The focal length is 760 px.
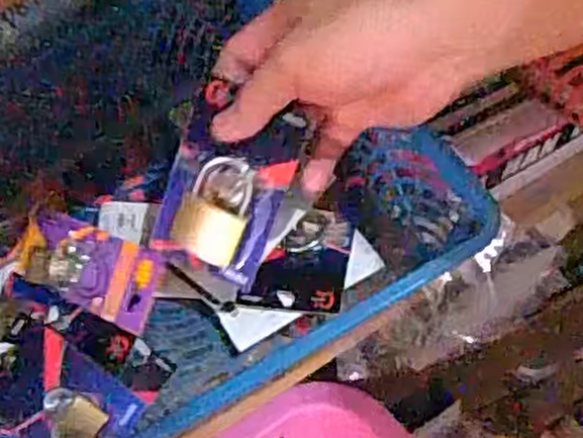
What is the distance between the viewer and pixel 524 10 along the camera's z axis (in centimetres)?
31.8

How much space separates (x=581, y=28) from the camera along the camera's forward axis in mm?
328

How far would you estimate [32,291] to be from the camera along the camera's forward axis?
1.374 feet

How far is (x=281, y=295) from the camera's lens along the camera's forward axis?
41.7 cm

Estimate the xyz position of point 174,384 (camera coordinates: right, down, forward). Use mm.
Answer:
(-65, 92, 410)

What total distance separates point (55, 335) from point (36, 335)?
0.043ft

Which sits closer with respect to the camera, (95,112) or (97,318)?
(97,318)

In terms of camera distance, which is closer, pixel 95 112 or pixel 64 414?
pixel 64 414

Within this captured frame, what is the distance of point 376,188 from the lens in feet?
1.414

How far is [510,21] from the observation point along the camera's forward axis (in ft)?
1.047

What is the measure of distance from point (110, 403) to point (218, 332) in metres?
0.074

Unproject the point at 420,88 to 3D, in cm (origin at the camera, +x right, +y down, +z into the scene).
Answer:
(5.4, -5.3, 33.2)

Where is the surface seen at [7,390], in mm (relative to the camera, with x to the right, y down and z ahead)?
(-151, 91, 392)

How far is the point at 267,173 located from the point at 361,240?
86 mm

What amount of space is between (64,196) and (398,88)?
0.753ft

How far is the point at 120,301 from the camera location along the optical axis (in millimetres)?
403

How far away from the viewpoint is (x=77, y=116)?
46.0 cm

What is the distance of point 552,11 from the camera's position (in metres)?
0.321

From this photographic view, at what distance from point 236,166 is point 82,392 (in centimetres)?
14.1

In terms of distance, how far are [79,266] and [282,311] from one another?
113mm
